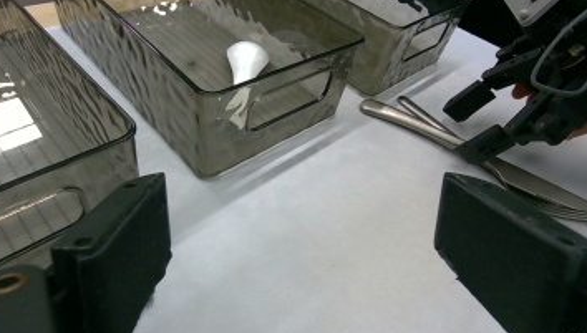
Measured in 3D, the distance from the point at (383,234) to the point at (77,312) is twenty-two centimetres.
From where the picture was taken, the point at (77,312) is about six centimetres away.
The point at (121,164) has a depth from the camera of seventeen centimetres.
Seen from the camera, the point at (521,73) lies at a depth of thirty-one centimetres.
The distance between the camera and the point at (254,239) comes out to twenty-three centimetres.
